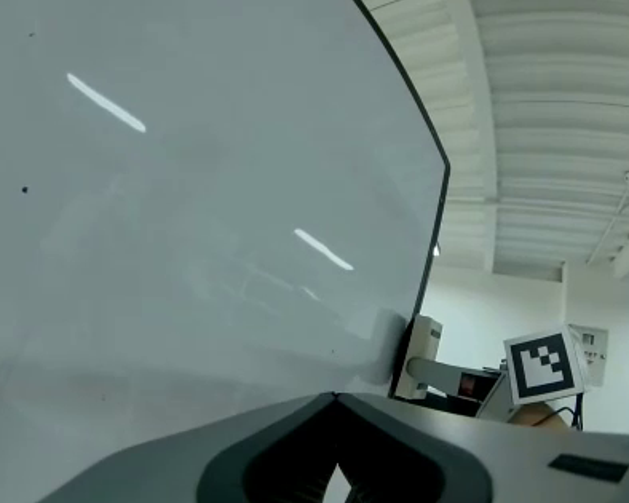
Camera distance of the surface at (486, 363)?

approx. 214.5 cm

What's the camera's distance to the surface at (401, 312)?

approx. 32.7 cm

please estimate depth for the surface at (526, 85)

approx. 98.5 cm

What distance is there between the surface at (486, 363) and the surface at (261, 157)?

approx. 305.8 cm

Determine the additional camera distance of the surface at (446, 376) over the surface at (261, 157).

approx. 5.4 cm

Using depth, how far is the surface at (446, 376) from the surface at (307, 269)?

approx. 20.6 cm

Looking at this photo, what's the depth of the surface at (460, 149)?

approx. 166.2 cm

